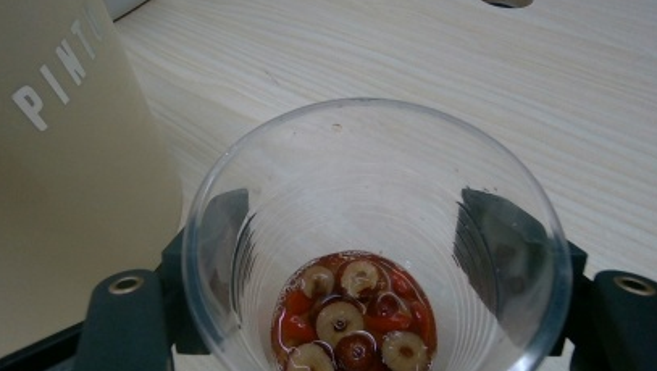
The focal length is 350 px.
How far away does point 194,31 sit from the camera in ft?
0.950

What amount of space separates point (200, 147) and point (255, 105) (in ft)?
0.155

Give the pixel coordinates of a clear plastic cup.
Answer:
(368, 173)

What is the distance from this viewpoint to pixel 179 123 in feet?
0.727

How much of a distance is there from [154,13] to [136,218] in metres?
0.268

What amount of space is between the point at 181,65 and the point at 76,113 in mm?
182

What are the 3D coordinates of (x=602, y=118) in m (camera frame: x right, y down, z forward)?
(0.173, -0.042, 0.223)

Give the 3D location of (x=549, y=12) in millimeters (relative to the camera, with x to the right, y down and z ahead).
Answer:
(192, -151, 307)

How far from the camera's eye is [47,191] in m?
0.091

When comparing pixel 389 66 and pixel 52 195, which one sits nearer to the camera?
pixel 52 195

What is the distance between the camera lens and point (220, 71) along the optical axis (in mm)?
255

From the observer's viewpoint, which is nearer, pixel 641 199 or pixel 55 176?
pixel 55 176

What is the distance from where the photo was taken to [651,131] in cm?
21.6

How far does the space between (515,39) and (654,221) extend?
17.0 cm

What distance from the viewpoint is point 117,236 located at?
101mm

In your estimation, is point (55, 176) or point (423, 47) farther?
point (423, 47)

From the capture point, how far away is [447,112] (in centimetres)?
22.7

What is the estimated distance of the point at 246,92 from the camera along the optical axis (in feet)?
0.787
